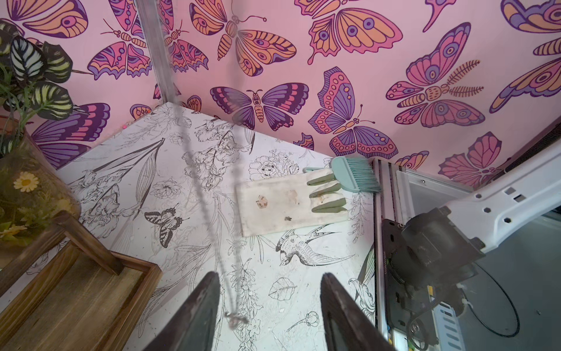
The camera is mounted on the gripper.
[request] Distance of the desk seen at (136,182) from the lens? I need it in centimetres. Roughly is fine.
[reply] 45
[request] Of the spot at (183,61) and the spot at (85,183), which one is farther from the camera?
[reply] spot at (183,61)
[request] Any idea how far the spot at (246,247) is from the spot at (127,287)? I need it in centimetres. Roughly is fine.
[reply] 19
[request] Pick the farther one: the spot at (159,156) or the spot at (252,268).
[reply] spot at (159,156)
[request] camera to the spot at (347,178) distance pls
I need it in centimetres. Roughly is fine.
[reply] 52
